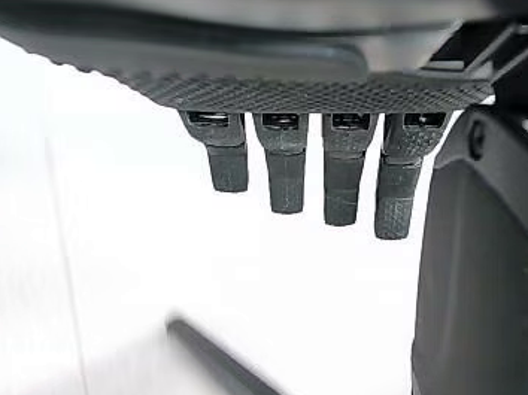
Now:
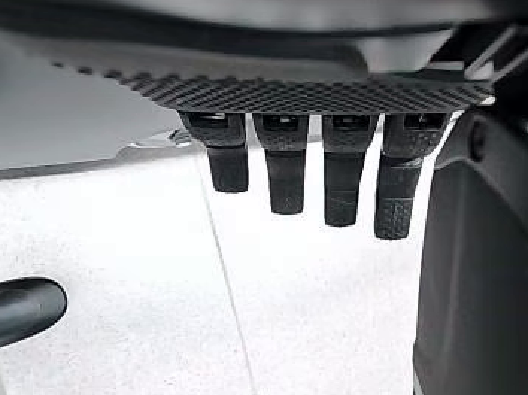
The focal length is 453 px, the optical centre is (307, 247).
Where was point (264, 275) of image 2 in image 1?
[90, 112]
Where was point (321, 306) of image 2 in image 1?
[157, 167]
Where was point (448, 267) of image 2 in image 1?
on the gripper
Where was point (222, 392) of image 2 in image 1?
[11, 232]
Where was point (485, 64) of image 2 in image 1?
on the gripper
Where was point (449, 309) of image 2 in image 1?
on the gripper
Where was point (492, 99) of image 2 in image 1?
on the gripper
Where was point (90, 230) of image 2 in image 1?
out of view
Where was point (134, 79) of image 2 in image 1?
on the gripper
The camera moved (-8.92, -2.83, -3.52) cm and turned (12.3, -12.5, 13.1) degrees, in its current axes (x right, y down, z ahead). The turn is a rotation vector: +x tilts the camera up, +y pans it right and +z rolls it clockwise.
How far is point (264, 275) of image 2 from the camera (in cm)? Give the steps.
In image 1: (90, 112)
Lens distortion: small
Corrected for the turn = (90, 112) rotated by (-12.3, 12.5, -13.1) degrees = (194, 255)
Disparity in x = 194 − 264 = -70 px
Pixels from centre = 194 − 307 = -113 px
Depth = (focal length × move right − pixels from centre × move ahead) / disparity = (453 × (-8.92) − (-113) × (-3.52)) / (-70) = (-4040.76 − 397.76) / (-70) = -4438.52 / (-70) = 63.4 cm
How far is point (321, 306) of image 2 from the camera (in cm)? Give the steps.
In image 1: (157, 167)
Lens distortion: small
Corrected for the turn = (157, 167) rotated by (-12.3, 12.5, -13.1) degrees = (259, 289)
Disparity in x = 259 − 321 = -62 px
Pixels from centre = 259 − 307 = -48 px
Depth = (focal length × move right − pixels from centre × move ahead) / disparity = (453 × (-8.92) − (-48) × (-3.52)) / (-62) = (-4040.76 − 168.96) / (-62) = -4209.72 / (-62) = 67.9 cm
